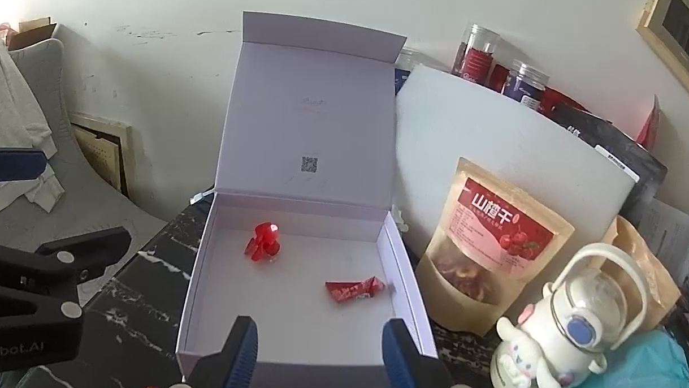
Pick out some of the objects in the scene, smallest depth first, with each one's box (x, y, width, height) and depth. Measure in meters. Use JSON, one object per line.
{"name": "brown snack pouch", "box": [416, 158, 158, 177], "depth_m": 0.322}
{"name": "clear plastic jar", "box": [502, 60, 47, 50], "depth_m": 0.377}
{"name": "red wrapped candy", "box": [325, 277, 61, 26], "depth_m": 0.385}
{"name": "red wrapped candy", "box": [244, 222, 36, 39], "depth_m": 0.403}
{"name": "clear plastic jar", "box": [452, 23, 48, 61], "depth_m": 0.450}

